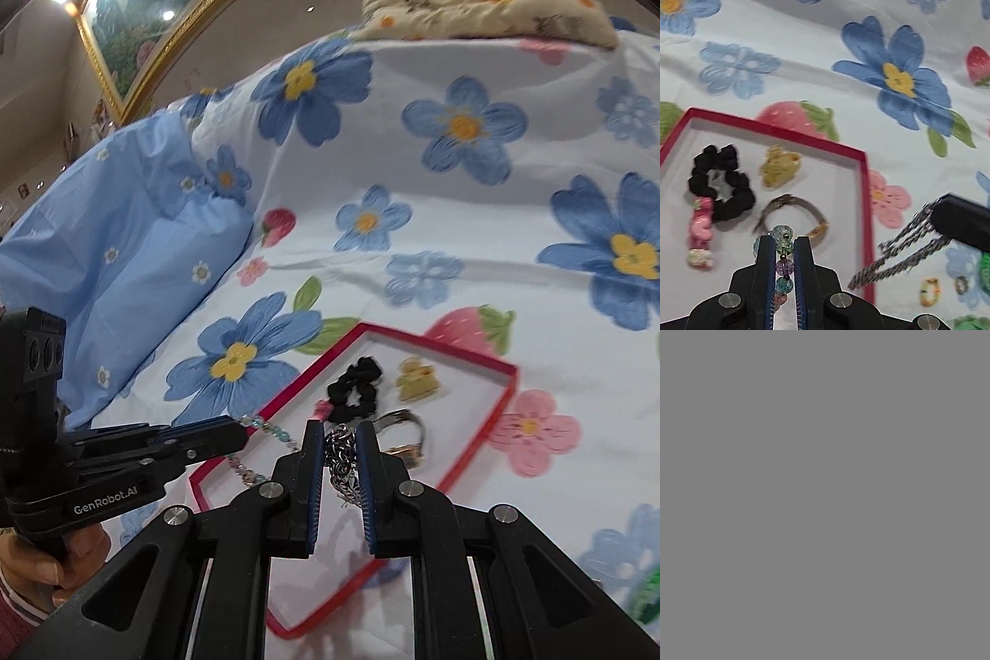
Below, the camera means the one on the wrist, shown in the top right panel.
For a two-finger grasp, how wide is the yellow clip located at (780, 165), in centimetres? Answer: Maybe 3.7 cm.
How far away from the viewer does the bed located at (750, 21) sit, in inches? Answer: Looks like 16.2 in.
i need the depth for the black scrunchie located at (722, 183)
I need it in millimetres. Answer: Approximately 269 mm.
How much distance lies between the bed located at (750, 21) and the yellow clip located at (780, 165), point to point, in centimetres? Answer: ~27.0 cm
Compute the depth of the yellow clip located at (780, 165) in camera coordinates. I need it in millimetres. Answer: It's 286 mm away.
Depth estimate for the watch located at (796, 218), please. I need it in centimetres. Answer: The camera is 27.5 cm from the watch located at (796, 218).
